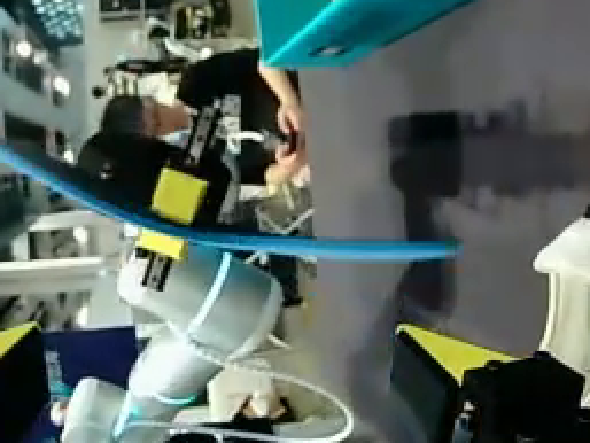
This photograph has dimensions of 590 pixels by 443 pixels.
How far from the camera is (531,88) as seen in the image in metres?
0.407

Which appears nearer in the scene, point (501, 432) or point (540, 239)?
point (501, 432)

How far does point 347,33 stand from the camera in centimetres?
56.2

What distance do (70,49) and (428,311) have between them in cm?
765.5

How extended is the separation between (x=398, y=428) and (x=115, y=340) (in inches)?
56.00

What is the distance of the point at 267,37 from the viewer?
72.6cm

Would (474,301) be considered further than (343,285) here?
No

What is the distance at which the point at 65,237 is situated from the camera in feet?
21.518

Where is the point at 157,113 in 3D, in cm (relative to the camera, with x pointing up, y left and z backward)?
(38.5, 49.2, -165.3)

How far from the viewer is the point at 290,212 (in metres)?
3.055

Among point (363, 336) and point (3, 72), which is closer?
point (363, 336)

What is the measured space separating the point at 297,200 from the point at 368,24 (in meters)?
2.562

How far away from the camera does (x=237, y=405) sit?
4205mm

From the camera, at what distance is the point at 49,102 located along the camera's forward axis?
6739mm

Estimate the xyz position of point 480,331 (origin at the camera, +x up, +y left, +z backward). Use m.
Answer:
(-0.133, -0.220, -0.532)

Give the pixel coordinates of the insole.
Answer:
(350, 251)

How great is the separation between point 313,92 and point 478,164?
49.5cm

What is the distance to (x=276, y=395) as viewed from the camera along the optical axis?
4024 millimetres
